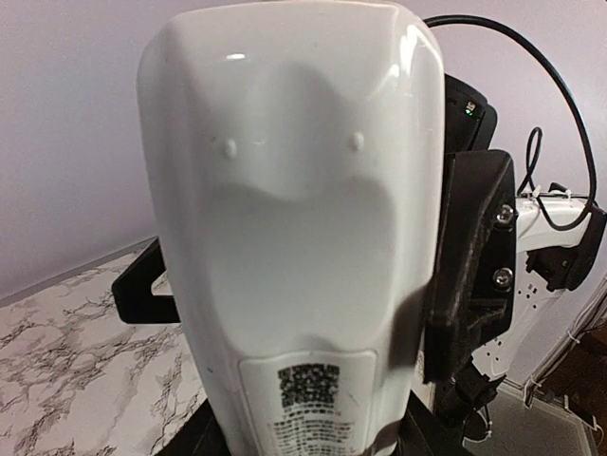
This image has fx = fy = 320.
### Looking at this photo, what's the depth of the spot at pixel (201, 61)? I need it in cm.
4.1 cm

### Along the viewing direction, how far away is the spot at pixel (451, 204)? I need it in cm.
7.6 cm

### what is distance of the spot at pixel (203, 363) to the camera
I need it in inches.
2.4 in

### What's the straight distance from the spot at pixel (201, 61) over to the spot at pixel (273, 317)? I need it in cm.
4.4 cm

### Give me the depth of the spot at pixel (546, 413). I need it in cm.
58.1 cm

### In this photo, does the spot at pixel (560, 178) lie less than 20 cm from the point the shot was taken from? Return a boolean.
false

